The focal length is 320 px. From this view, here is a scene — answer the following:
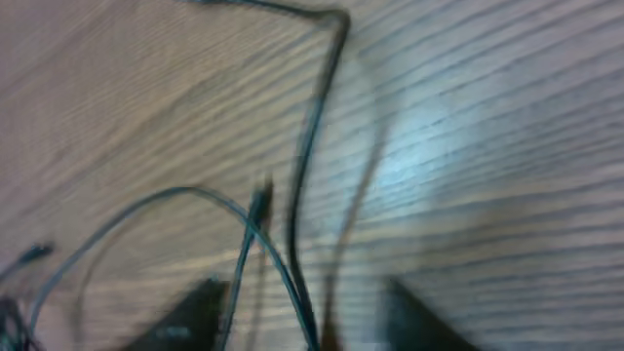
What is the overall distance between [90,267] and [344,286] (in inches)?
8.65

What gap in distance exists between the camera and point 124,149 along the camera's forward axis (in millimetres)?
250

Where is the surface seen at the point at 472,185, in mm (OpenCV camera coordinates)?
(82, 6, 157)

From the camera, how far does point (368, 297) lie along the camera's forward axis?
0.575 ft

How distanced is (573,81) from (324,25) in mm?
129

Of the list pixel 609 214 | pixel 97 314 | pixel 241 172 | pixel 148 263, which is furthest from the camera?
pixel 97 314

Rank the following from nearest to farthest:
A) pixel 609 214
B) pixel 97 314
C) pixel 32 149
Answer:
pixel 609 214 < pixel 97 314 < pixel 32 149

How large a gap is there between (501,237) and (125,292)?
263 mm

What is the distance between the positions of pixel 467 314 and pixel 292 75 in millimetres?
163

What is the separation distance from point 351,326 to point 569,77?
16.5 centimetres

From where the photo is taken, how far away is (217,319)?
0.253ft

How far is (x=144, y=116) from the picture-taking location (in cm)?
24.2

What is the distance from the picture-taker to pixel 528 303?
0.483ft

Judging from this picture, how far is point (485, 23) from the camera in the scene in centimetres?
15.6

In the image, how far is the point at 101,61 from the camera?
262 millimetres

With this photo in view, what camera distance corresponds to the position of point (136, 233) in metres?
0.243

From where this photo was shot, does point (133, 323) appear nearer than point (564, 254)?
No

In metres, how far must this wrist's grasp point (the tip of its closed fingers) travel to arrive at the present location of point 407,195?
0.094

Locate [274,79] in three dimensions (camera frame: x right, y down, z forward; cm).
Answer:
(-2.2, -6.0, 20.0)

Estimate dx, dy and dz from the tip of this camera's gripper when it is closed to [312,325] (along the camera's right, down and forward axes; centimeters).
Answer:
(0.2, 5.5, 9.2)

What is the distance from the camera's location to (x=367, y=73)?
17.8 centimetres

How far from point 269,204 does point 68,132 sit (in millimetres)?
210

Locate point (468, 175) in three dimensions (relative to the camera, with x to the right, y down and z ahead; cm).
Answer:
(8.0, 0.1, 15.8)

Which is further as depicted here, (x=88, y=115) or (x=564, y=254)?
(x=88, y=115)

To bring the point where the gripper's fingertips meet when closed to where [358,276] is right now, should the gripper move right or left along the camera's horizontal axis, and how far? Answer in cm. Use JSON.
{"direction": "right", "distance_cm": 2.8}

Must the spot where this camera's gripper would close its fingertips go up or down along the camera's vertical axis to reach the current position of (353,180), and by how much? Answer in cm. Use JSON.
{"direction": "up", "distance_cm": 3.1}

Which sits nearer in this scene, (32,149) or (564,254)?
(564,254)
